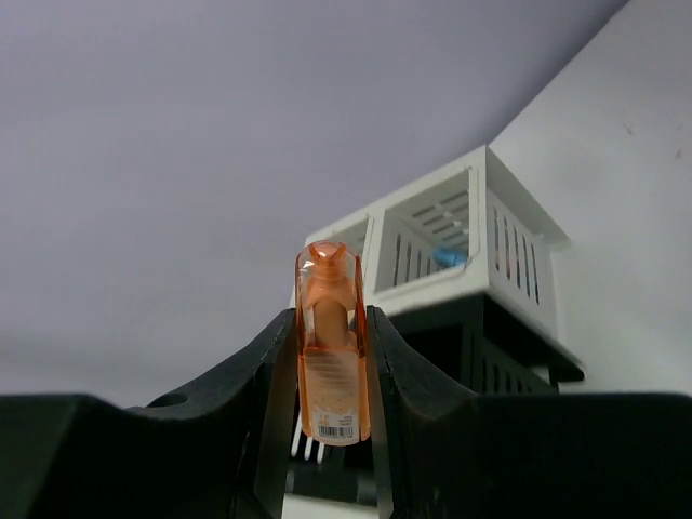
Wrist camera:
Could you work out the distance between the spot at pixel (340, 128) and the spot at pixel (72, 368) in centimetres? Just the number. 46.2
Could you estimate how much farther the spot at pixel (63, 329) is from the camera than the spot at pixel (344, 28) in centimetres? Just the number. 12.1
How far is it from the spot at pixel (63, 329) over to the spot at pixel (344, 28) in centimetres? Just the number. 47.3
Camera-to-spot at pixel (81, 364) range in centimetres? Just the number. 55.4
